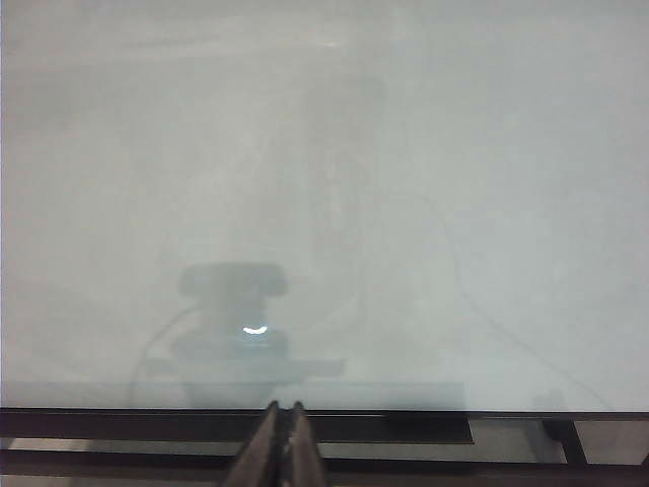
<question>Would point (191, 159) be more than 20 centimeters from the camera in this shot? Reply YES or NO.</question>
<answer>YES</answer>
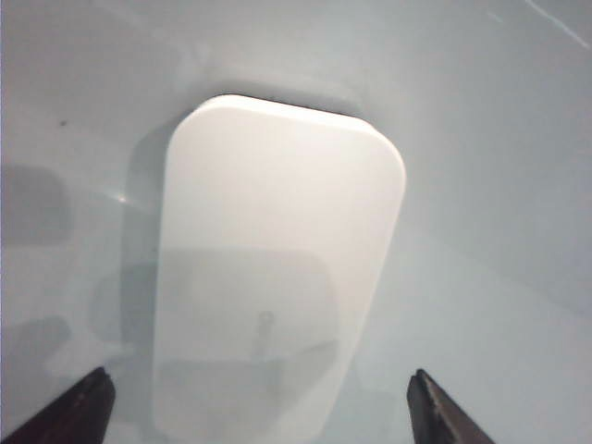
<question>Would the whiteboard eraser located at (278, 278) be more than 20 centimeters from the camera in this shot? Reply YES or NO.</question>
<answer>NO</answer>
